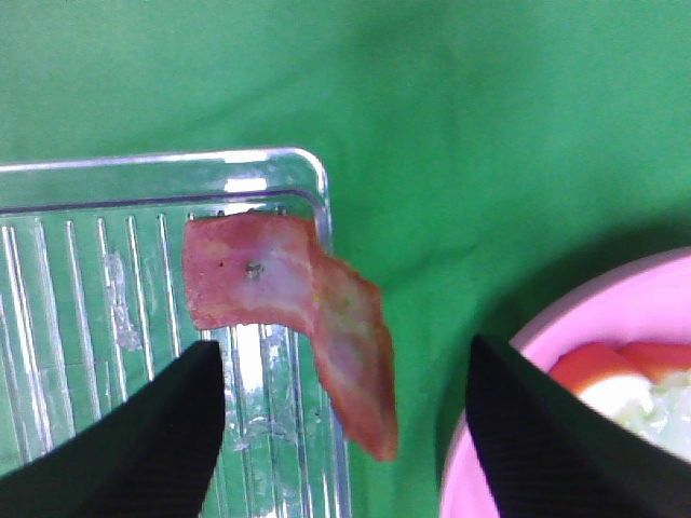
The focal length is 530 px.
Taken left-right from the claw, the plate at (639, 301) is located 11 centimetres to the right.
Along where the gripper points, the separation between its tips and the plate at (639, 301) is 7 centimetres.
